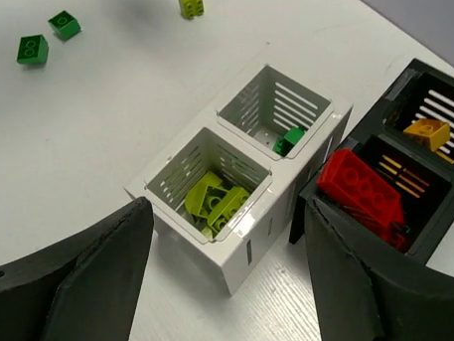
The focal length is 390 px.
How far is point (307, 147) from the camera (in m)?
0.33
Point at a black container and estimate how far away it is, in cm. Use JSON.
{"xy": [435, 183], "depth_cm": 32.5}
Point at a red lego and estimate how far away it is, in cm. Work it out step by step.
Location: (347, 178)
Edge pixels: (354, 216), (384, 180)
Span in the image = √((384 - 354)² + (216 - 180)²) = 47 px
True span ≈ 3.7 cm
Depth = focal length · true span / span in the image = 390 · 3.7 / 47 = 30.7 cm
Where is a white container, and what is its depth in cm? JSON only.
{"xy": [227, 140], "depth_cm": 33.8}
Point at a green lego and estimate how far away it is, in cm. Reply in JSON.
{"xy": [33, 46], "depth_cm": 55.6}
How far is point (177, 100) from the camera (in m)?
0.53
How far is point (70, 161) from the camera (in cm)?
48.6
